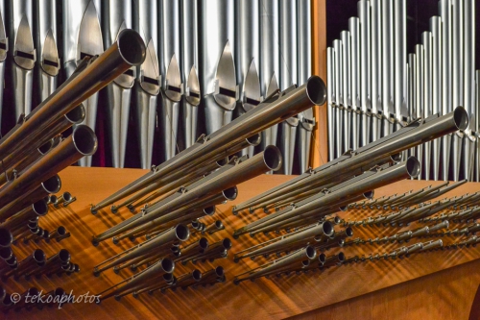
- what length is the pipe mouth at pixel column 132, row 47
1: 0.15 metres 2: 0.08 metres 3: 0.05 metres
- 1
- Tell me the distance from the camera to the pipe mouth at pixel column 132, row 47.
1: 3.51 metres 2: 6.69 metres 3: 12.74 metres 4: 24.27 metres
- 1
